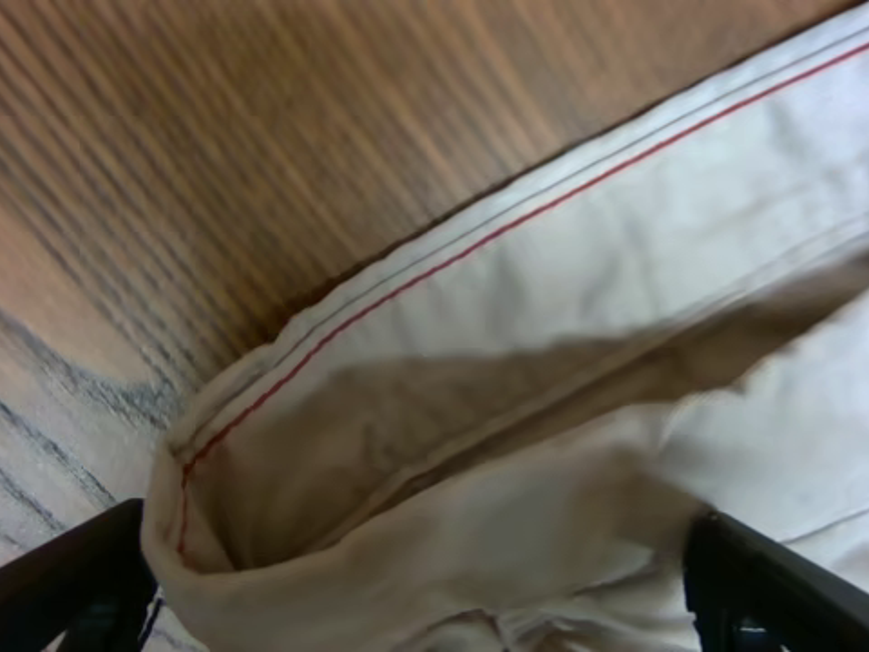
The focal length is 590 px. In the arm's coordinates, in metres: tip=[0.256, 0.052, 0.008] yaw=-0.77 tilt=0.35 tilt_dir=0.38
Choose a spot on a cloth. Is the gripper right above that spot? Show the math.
Cloth: at (598, 363)
Where the gripper would land: (423, 535)
Error right in the image ≈ 0.036 m
Error up in the image ≈ 0.025 m
Image right, in the arm's axes = (cos(yaw), sin(yaw)) = (cos(-0.77), sin(-0.77)) = (0.718, -0.696)
Image up, in the arm's axes = (-sin(yaw), cos(yaw)) = (0.696, 0.718)
Move = error right × image right + error up × image up = 0.036 × (0.718, -0.696) + 0.025 × (0.696, 0.718) = (0.043, -0.007) m
New position = tip + move = (0.256, 0.052) + (0.043, -0.007) = (0.299, 0.045) m
Distance to move = √(0.043² + (-0.007)²) = 0.044 m
Lined up (within 0.02 m)? 0.044 ≥ 0.02, so no
